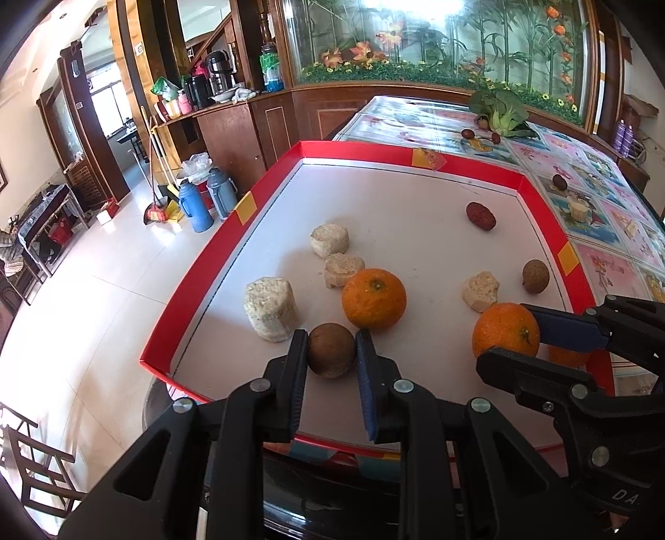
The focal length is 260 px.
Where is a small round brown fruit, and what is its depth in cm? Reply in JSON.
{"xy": [331, 349], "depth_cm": 10.5}
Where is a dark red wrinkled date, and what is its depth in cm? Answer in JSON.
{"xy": [480, 217], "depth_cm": 17.9}
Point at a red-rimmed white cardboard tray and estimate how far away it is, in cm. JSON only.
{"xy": [216, 245], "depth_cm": 15.8}
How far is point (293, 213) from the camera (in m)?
0.210
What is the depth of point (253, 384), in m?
0.077
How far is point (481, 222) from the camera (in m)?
0.179
